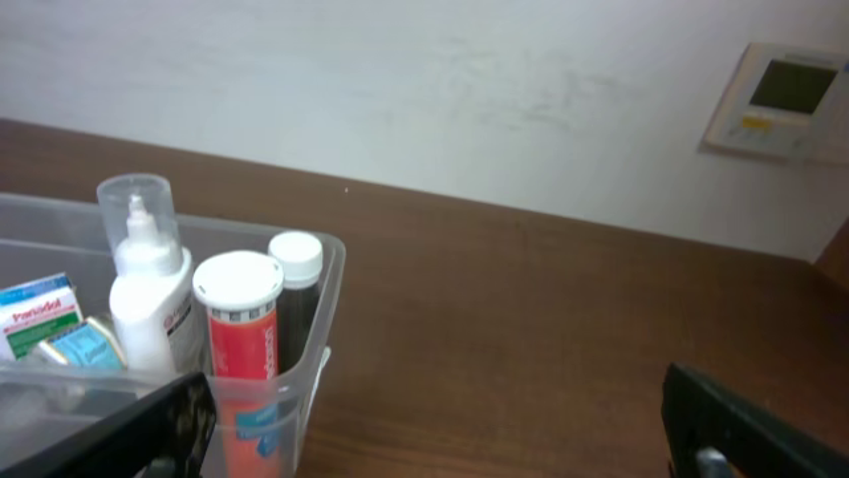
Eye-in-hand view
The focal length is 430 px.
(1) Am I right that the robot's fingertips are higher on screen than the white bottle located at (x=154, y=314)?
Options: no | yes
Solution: no
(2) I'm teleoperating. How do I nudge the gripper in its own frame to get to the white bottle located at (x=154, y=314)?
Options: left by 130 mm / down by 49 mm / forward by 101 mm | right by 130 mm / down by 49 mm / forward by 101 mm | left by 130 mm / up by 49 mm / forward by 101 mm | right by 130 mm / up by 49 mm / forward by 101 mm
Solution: left by 130 mm / down by 49 mm / forward by 101 mm
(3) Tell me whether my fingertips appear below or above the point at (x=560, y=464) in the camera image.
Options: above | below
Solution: above
